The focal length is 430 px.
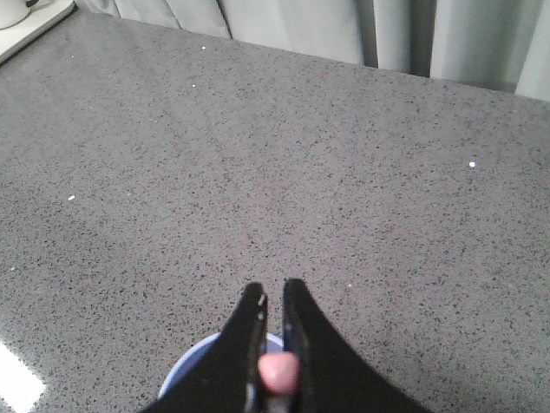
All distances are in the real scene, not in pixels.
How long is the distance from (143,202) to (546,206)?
36.0 centimetres

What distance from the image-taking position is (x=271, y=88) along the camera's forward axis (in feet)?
1.656

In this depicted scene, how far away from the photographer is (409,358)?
294 millimetres

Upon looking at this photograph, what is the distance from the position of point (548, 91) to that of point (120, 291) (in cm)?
43.4

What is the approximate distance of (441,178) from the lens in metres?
0.378

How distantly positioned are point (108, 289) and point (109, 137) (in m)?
0.210

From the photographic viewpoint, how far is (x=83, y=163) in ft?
1.607

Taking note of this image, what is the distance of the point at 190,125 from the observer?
49.4cm

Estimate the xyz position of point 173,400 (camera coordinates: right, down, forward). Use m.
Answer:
(-0.015, 0.029, 0.065)

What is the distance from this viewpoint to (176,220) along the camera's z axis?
410 mm

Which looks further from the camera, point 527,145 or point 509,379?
point 527,145

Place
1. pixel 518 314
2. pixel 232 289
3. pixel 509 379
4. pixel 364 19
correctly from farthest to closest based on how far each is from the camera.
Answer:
pixel 364 19 > pixel 232 289 > pixel 518 314 > pixel 509 379

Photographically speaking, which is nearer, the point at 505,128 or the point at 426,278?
the point at 426,278

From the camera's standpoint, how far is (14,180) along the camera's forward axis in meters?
0.496

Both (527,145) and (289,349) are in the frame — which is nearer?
(289,349)

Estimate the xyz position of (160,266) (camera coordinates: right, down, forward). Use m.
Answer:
(-0.101, 0.053, 0.381)

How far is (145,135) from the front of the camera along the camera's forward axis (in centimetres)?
49.8

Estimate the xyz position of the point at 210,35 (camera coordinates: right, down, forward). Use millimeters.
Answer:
(-92, -244, 605)

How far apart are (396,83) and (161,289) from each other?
320 millimetres

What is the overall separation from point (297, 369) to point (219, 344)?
0.053 feet

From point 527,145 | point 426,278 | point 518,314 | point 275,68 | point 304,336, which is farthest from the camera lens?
point 275,68

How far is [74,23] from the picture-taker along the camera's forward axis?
0.718 m

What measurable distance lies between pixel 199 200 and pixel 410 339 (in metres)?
0.228
